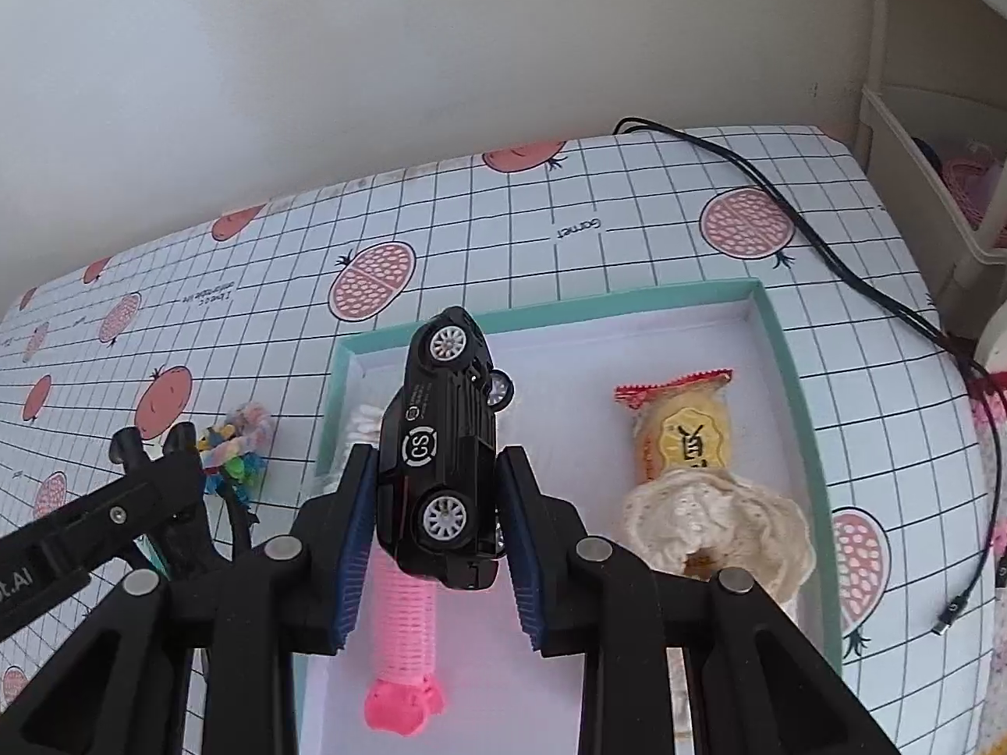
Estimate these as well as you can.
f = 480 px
Q1. Would a block dropped immediately to the image-right of the snack packet at pixel (686, 434) crowd the space between the snack packet at pixel (686, 434) and the black toy car? Answer in JSON.
A1. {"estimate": "no"}

Q2. Sliding the teal tray at pixel (793, 394) straight sideways out of the frame, which way is the shorter trip, left or right? Answer in JSON.
A2. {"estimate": "right"}

Q3. To make the pink roller bump the snack packet at pixel (686, 434) by a sideways shove, should the shove go rightward or leftward, as the camera sees it? Answer in JSON.
A3. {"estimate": "rightward"}

Q4. Would tapping the teal tray at pixel (793, 394) from the right move it closer to the middle of the image? Answer in JSON.
A4. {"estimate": "yes"}

Q5. Rotating the picture 90 degrees counterclockwise, which would sit farther right, the pink roller or the snack packet at pixel (686, 434)? Answer in JSON.
A5. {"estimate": "the pink roller"}

